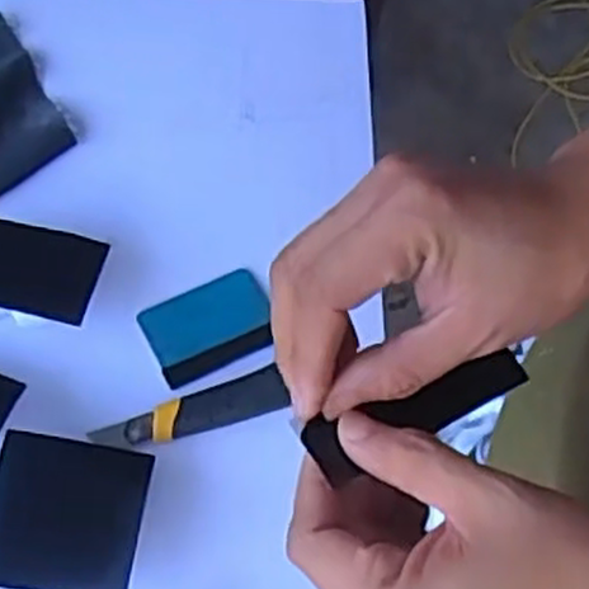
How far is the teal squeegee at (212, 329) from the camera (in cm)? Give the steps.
Edge pixels: (151, 350), (268, 300)
True size ≈ 10.0 cm
Apparent size = √((268 − 151)² + (350 − 300)²) = 127 px
Focal length ≈ 950 px
Depth = focal length × true size / apparent size = 950 × 10.0 / 127 = 74.8 cm
